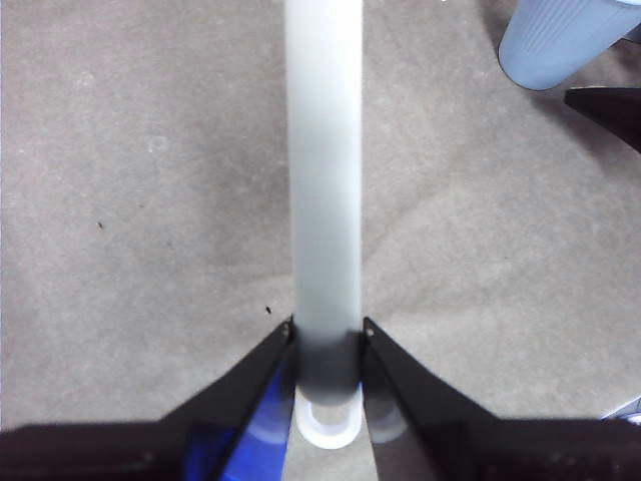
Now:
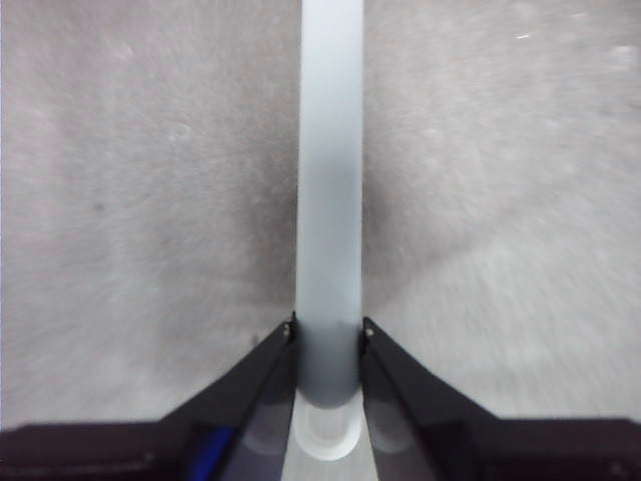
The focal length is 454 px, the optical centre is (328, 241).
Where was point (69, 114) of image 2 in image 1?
[49, 146]
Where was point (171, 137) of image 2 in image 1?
[150, 149]
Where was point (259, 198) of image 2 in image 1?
[243, 189]
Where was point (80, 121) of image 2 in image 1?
[61, 151]
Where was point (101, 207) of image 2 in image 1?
[101, 225]
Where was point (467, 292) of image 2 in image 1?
[438, 233]
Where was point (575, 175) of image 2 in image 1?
[510, 116]
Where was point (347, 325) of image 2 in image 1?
moved
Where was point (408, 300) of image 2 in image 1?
[390, 250]
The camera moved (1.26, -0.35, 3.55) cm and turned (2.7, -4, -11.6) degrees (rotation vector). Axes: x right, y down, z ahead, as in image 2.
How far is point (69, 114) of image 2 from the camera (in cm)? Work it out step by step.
In image 1: (49, 146)
Lens distortion: small
Without the rotation = (49, 146) rotated by (-2.7, 4, 11.6) degrees = (115, 123)
Disparity in x = 115 - 69 = 46 px
Pixels from centre = 115 - 328 = -213 px
Depth = (focal length × move right - pixels from centre × move ahead) / disparity = (454 × 1.26 - (-213) × 3.55) / 46 = (572.04 - (-756.15)) / 46 = 1328.19 / 46 = 28.9 cm
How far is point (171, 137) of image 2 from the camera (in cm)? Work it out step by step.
In image 1: (150, 149)
Lens distortion: small
Without the rotation = (150, 149) rotated by (-2.7, 4, 11.6) degrees = (206, 143)
Disparity in x = 206 - 171 = 35 px
Pixels from centre = 206 - 328 = -122 px
Depth = (focal length × move right - pixels from centre × move ahead) / disparity = (454 × 1.26 - (-122) × 3.55) / 35 = (572.04 - (-433.1)) / 35 = 1005.14 / 35 = 28.7 cm
